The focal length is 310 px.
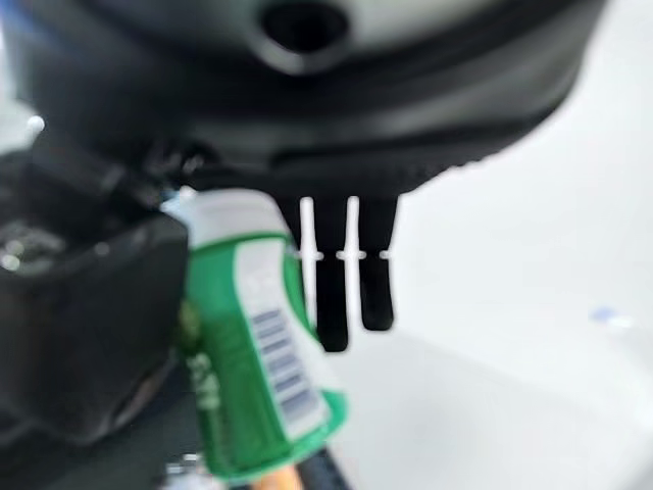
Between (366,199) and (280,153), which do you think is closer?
(280,153)

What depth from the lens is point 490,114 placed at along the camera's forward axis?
2.40 inches

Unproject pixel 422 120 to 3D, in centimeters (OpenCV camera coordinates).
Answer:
(1.9, -2.6, 6.0)

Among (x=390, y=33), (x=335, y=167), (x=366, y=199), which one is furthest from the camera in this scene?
(x=366, y=199)

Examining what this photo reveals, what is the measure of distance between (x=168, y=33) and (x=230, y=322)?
5.8 centimetres

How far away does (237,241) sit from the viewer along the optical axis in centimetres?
7.9

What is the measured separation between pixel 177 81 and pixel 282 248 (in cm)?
4.6

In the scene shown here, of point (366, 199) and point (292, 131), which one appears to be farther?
point (366, 199)

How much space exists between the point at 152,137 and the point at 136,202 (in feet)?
0.043

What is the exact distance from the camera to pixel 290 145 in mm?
64

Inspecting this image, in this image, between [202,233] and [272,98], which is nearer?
[272,98]

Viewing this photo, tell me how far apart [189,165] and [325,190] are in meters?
0.037

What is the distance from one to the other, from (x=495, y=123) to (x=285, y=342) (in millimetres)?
69

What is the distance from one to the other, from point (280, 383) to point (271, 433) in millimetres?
11

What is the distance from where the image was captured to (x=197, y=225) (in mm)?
79

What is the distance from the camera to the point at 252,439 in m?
0.074

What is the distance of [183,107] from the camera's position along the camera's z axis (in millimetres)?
55

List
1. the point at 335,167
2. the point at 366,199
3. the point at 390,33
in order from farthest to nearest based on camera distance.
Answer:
1. the point at 366,199
2. the point at 335,167
3. the point at 390,33

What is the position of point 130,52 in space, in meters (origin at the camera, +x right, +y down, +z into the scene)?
(-0.029, -0.030, 0.046)

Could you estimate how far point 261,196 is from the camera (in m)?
0.091

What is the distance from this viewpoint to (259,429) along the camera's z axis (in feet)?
0.242

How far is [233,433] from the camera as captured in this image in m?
0.075

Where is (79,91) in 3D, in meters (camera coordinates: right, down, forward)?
(-0.040, -0.027, 0.050)
